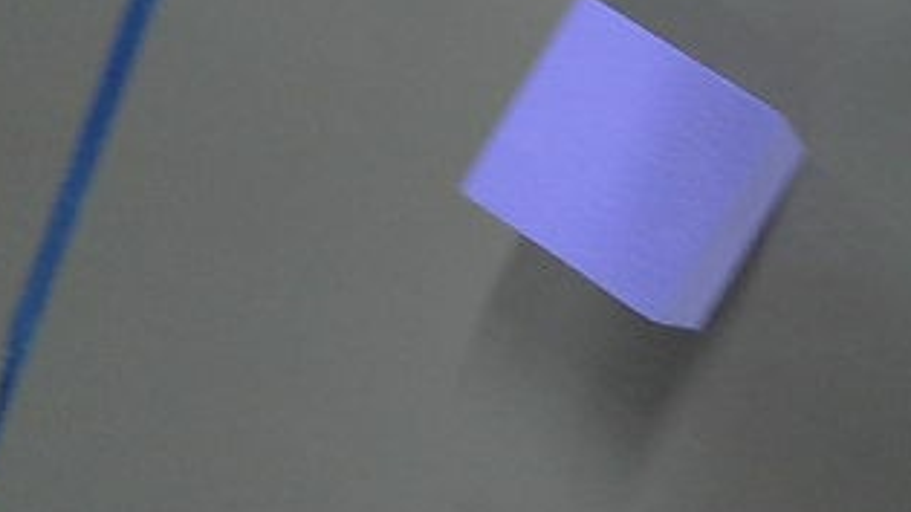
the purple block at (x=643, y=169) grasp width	7.6 cm
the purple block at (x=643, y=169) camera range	33.4 cm
